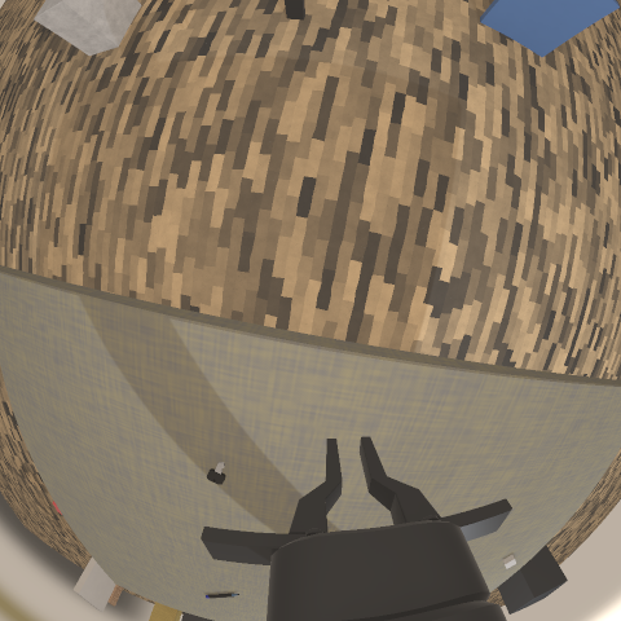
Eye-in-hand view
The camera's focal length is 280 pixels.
the key side relative to gripper (left/right): Left.
the spot at pixel <234, 474> side relative to gripper (left/right): Left.
the spot at pixel <203, 468> side relative to gripper (left/right): Left.
